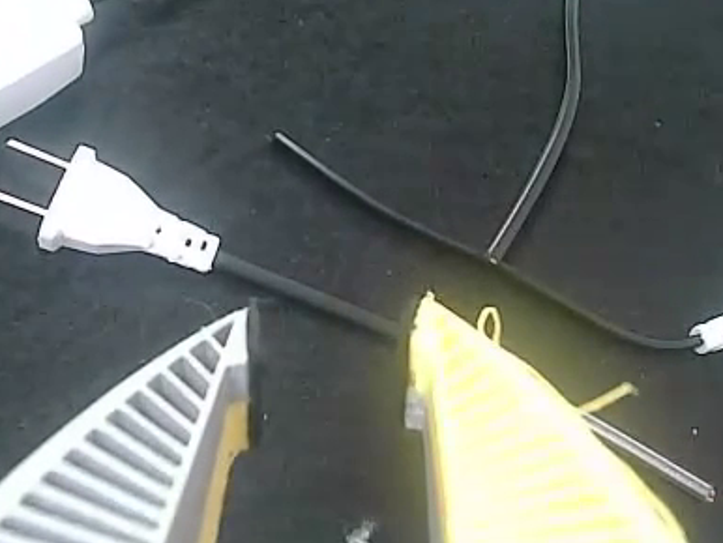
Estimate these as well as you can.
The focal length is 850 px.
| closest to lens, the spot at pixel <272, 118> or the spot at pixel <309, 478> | the spot at pixel <309, 478> |
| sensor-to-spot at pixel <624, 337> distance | 23.2 cm |
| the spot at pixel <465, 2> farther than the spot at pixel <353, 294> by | 4.9 cm |
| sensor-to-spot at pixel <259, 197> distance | 21.7 cm |
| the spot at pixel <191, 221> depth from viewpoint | 20.9 cm |
